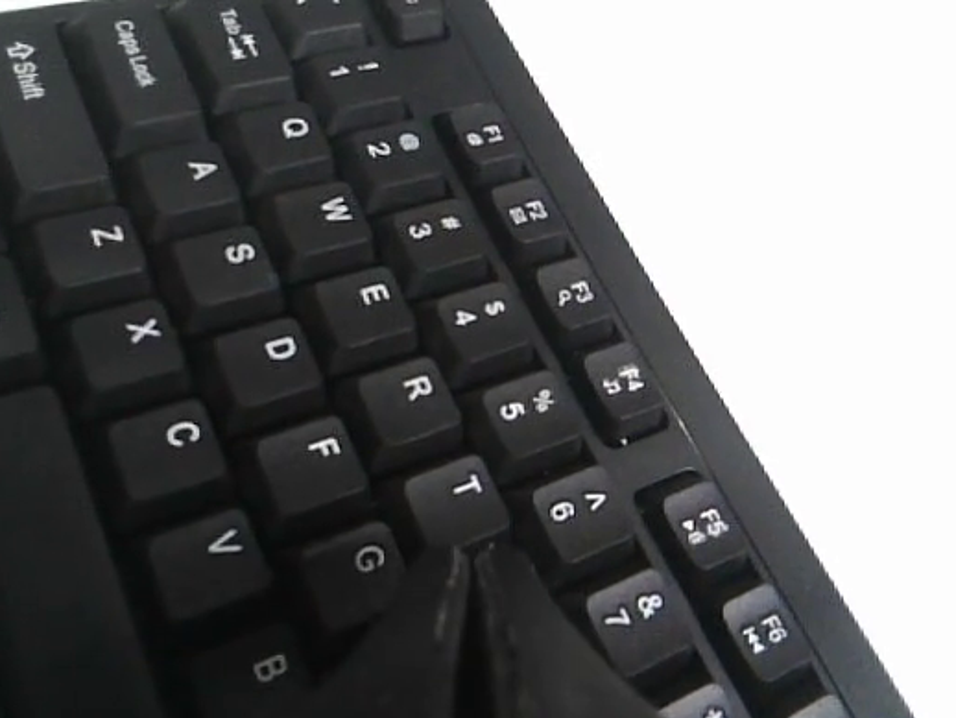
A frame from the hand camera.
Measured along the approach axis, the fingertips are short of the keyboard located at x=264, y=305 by 4.8 cm.
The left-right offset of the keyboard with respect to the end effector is 3.3 cm left.
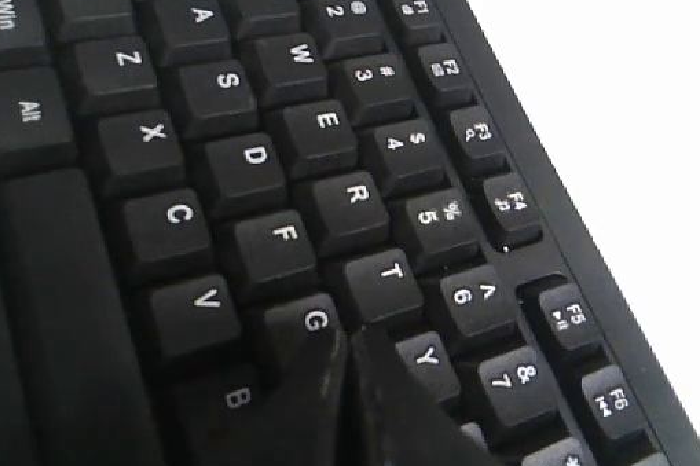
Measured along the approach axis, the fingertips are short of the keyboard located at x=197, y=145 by 3.8 cm.
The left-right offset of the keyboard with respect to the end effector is 3.1 cm left.
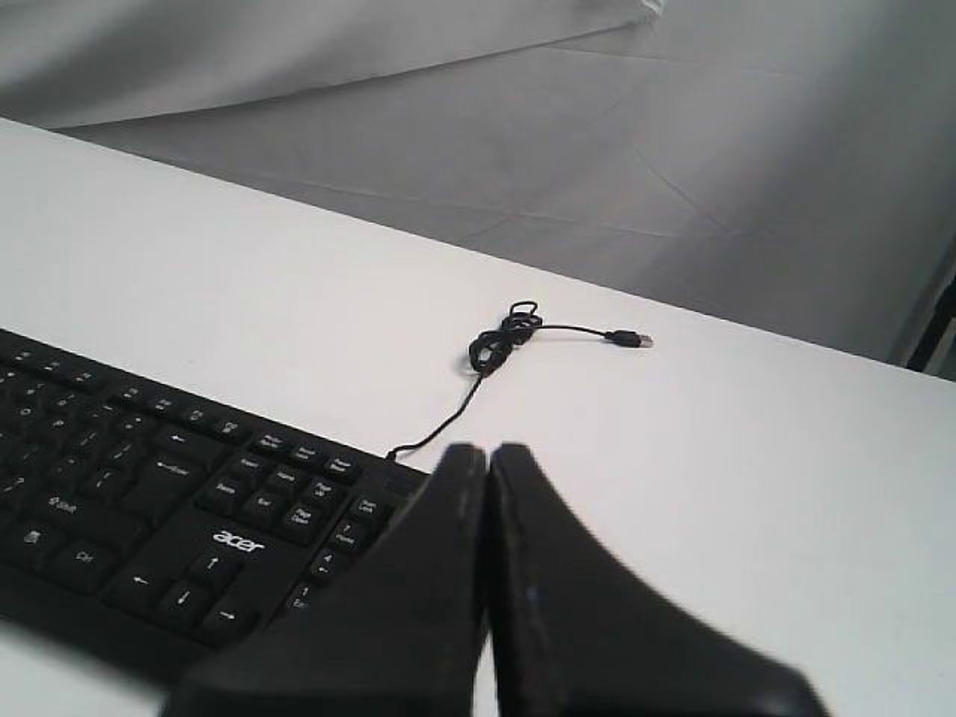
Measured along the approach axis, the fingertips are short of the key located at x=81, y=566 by 14.3 cm.
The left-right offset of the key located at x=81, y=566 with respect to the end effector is 15.6 cm left.
